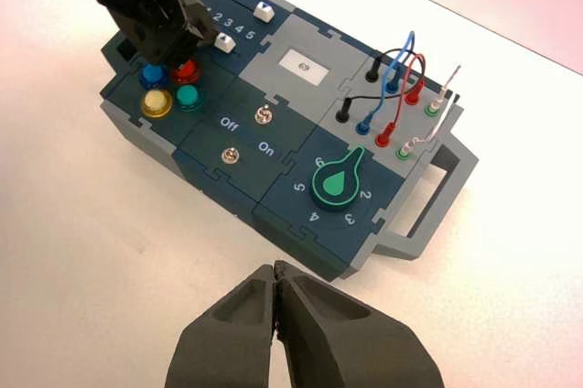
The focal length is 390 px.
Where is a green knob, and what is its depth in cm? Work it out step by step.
Pixel: (336, 176)
Opposite edges: (314, 173), (358, 180)
Apparent size = √((358 − 314)² + (180 − 173)²) = 45 px
Actual size ≈ 4.0 cm
Distance = focal length × actual size ÷ apparent size = 390 × 4.0 ÷ 45 = 34.7 cm
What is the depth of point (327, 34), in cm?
41.7
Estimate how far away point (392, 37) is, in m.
0.51
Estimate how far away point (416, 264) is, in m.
0.43
